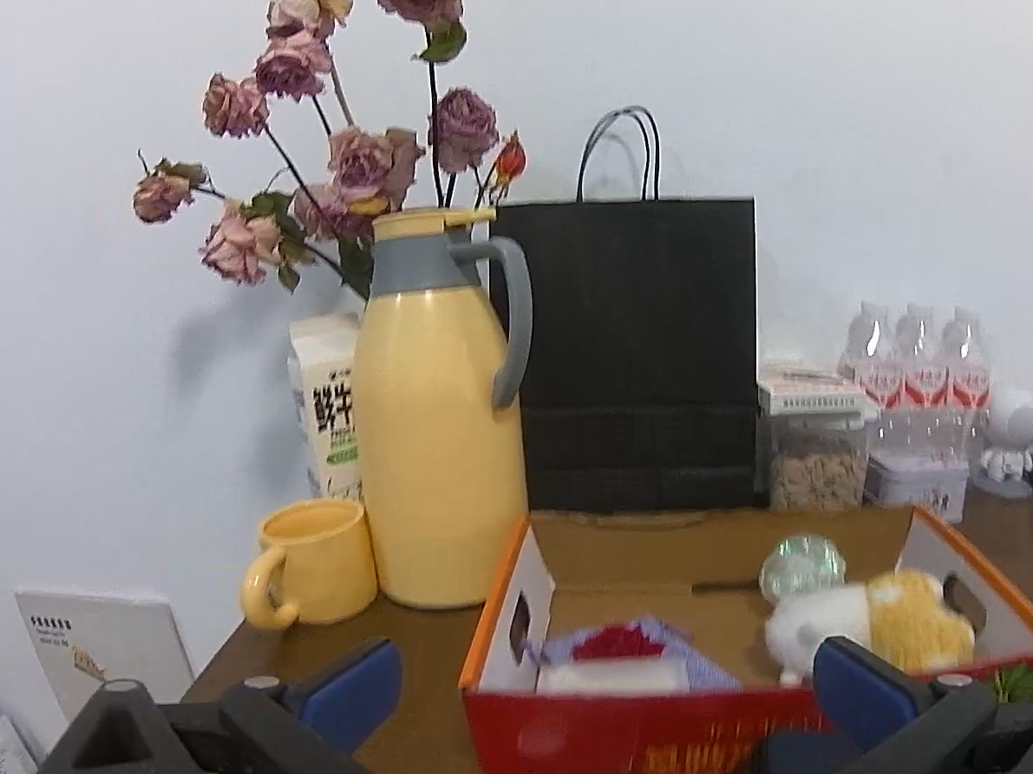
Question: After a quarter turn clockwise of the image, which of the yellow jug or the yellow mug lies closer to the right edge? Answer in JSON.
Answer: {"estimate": "the yellow jug"}

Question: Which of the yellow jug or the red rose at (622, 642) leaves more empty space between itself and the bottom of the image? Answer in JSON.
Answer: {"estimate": "the yellow jug"}

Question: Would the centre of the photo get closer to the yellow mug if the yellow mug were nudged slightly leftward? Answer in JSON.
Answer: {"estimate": "no"}

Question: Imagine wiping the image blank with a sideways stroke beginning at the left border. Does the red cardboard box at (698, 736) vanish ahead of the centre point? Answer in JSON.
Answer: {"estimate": "no"}

